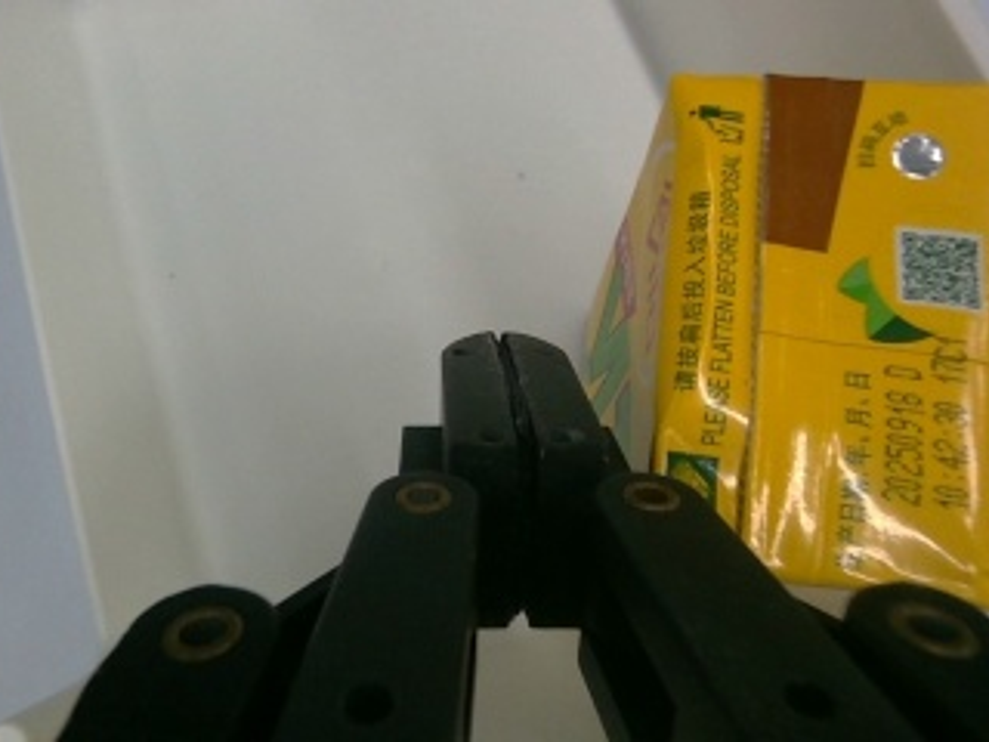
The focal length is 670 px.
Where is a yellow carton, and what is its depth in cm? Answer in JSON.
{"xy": [823, 171], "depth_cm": 8.6}
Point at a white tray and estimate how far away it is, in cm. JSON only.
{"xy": [322, 183], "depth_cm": 20.5}
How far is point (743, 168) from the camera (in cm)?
8.7
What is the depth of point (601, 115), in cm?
20.0
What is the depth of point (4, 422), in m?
0.20
